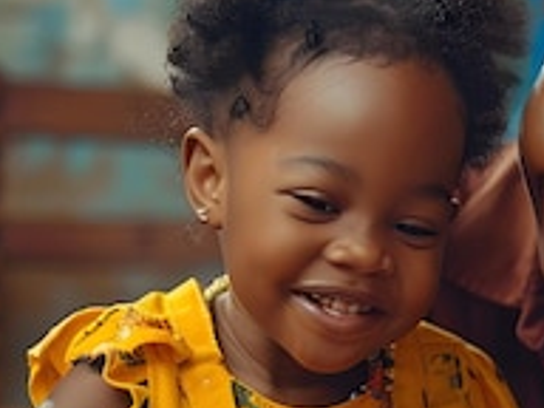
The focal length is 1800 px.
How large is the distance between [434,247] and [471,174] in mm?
291

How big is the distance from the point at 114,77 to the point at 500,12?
226cm

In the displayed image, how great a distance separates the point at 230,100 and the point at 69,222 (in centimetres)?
203

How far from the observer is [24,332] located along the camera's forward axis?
139 inches

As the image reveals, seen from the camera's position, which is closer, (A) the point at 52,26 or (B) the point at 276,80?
(B) the point at 276,80

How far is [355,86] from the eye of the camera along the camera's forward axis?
1228 millimetres

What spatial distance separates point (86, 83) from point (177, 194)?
0.27m

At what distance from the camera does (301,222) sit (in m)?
1.21

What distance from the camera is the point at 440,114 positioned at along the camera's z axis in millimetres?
1243

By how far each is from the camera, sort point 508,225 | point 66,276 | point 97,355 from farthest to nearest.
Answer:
point 66,276 > point 508,225 > point 97,355

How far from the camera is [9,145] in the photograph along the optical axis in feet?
11.7

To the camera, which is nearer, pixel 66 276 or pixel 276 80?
pixel 276 80

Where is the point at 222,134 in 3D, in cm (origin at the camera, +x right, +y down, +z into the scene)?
(-4, -5, 132)

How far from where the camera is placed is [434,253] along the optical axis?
1.24 metres

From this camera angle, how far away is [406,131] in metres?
1.22

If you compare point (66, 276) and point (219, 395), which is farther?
point (66, 276)

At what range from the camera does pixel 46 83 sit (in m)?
3.42

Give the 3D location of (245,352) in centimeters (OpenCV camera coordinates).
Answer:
(-2, 11, 129)

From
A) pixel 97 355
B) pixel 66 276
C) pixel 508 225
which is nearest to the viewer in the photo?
pixel 97 355

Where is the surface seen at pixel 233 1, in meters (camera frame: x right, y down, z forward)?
(-0.03, -0.15, 1.34)

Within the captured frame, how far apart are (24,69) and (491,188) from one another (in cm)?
215

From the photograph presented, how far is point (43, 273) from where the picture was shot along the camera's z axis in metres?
3.56

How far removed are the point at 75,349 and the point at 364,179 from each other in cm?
22
